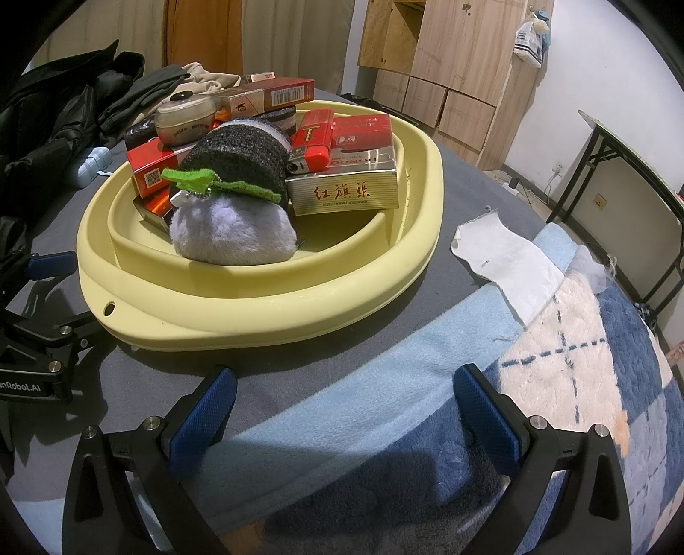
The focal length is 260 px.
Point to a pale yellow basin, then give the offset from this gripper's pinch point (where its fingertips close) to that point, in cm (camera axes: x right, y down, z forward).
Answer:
[265,307], offset (-3.2, -2.9, -3.0)

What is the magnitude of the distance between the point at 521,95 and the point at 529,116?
0.212m

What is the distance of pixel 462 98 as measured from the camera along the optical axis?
122.9 cm

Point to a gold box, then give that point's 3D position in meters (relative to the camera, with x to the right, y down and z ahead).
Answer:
[342,191], at (-0.001, -0.053, 0.140)

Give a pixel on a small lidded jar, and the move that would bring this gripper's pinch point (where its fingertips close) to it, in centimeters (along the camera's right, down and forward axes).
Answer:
(184, 119), offset (-12.1, -16.2, 1.2)

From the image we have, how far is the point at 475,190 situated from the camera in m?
0.227

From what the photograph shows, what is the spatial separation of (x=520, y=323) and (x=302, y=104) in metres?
0.265

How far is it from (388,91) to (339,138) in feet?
6.730

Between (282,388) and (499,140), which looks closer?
(282,388)

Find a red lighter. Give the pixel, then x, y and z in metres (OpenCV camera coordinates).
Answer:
[312,140], at (-0.020, -0.090, 0.145)

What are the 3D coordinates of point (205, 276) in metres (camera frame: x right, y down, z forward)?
(-0.066, -0.005, 0.114)

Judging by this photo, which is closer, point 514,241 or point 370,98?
point 514,241

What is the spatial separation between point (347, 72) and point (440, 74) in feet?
2.489

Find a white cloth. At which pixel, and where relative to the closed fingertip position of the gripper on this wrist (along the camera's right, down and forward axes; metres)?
(509,255), offset (0.118, -0.059, 0.035)

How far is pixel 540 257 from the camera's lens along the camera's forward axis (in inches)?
6.61

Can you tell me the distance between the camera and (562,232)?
20.1cm

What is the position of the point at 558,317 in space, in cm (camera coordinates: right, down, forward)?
(14.4, 2.1, 13.5)

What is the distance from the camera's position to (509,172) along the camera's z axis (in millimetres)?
1592

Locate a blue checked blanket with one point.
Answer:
(577, 363)

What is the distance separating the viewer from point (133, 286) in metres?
0.093

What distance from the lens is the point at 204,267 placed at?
0.370 ft

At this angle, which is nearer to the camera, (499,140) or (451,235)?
(451,235)

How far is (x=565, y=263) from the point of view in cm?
17.0
